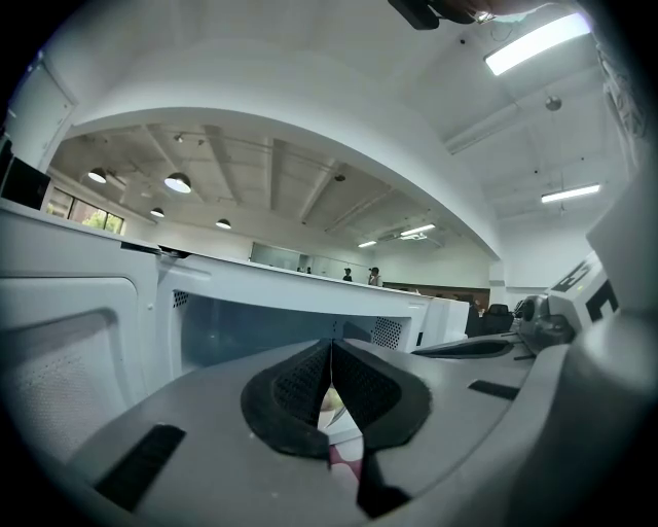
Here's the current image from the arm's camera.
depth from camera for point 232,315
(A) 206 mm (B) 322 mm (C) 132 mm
B
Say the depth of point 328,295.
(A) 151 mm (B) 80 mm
A
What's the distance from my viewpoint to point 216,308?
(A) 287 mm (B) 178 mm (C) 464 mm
A
